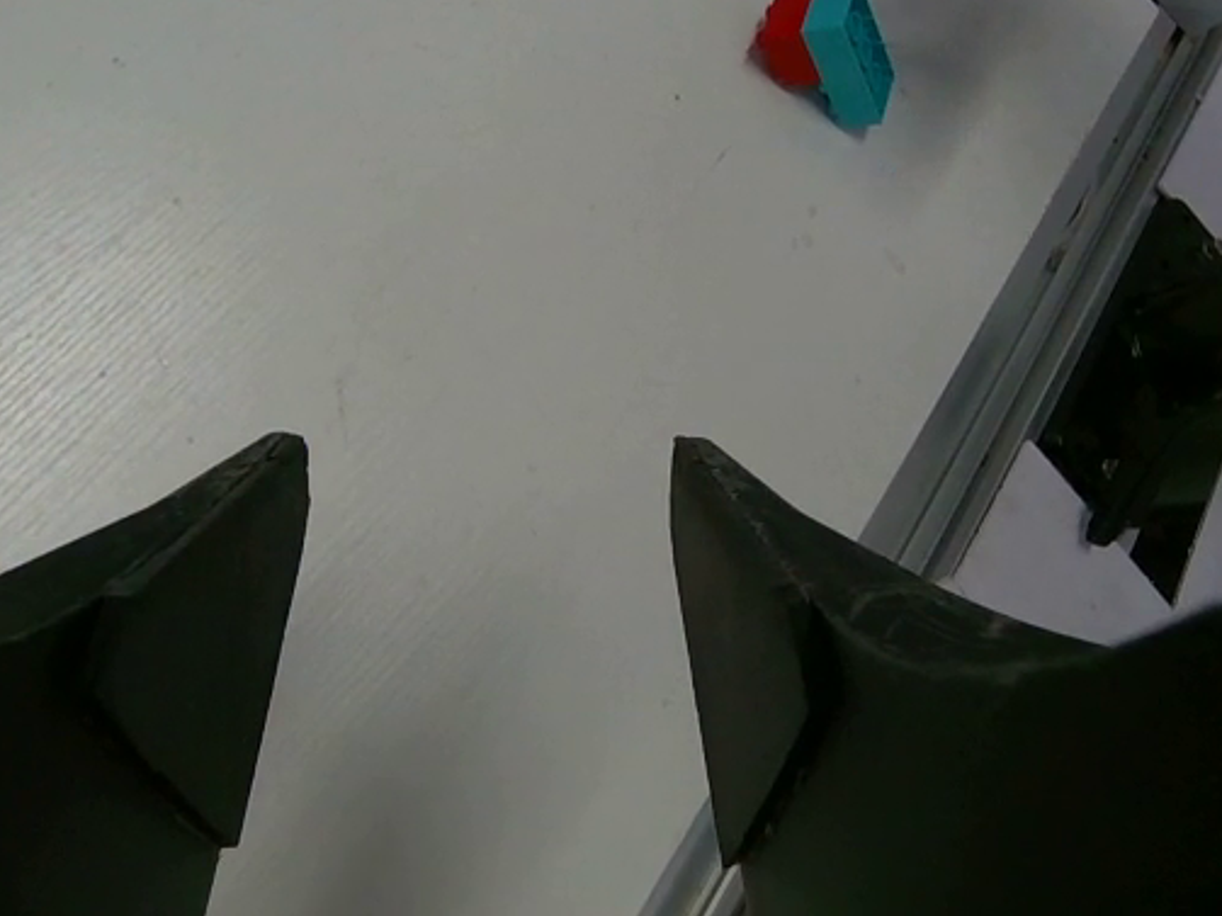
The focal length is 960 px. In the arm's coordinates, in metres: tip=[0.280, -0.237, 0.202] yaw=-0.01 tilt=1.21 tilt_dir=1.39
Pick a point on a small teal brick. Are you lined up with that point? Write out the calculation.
Small teal brick: pixel (841, 32)
Where the gripper would land if it went straight down: (274, 550)
Gap right in the picture ≈ 0.217 m
Gap up in the picture ≈ 0.224 m
Picture right, in the arm's axes = (cos(yaw), sin(yaw)) = (cos(-0.01), sin(-0.01)) = (1.000, -0.010)
Picture up, in the arm's axes = (-sin(yaw), cos(yaw)) = (0.010, 1.000)
Move = gap right * picture right + gap up * picture up = 0.217 * (1.000, -0.010) + 0.224 * (0.010, 1.000) = (0.219, 0.222) m
Goal = tip + move = (0.280, -0.237) + (0.219, 0.222) = (0.499, -0.015) m
Length of the move = sqrt(0.219^2 + 0.222^2) = 0.312 m
Lined up (within 0.02 m)? 0.312 >= 0.02, so no
